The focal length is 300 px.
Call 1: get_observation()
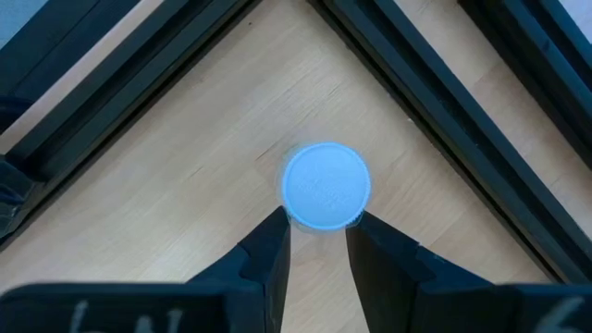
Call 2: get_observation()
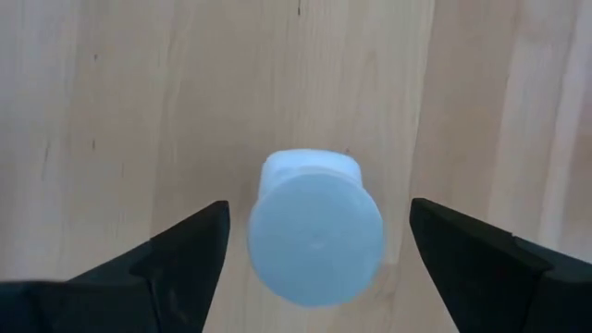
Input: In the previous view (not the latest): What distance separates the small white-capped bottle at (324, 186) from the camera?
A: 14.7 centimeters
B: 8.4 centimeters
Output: B
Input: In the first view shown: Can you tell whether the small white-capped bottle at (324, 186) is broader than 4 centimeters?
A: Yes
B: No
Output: B
